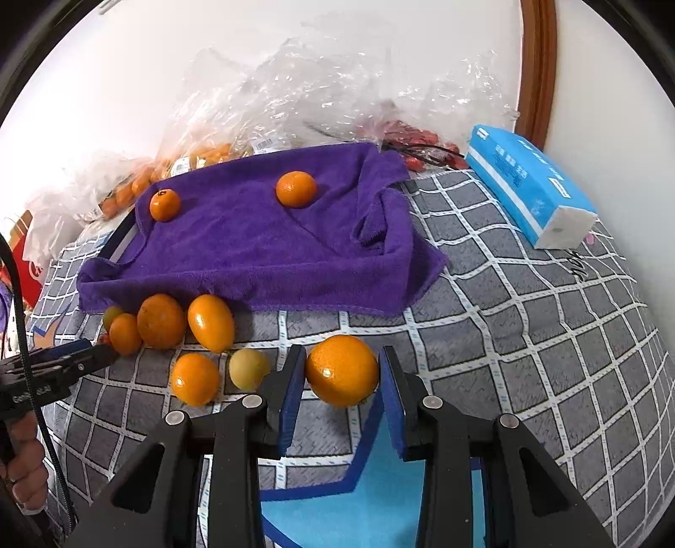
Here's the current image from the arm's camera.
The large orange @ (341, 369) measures 31 mm across.
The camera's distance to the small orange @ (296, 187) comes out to 234 mm.
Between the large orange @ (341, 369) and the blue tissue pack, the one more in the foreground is the large orange.
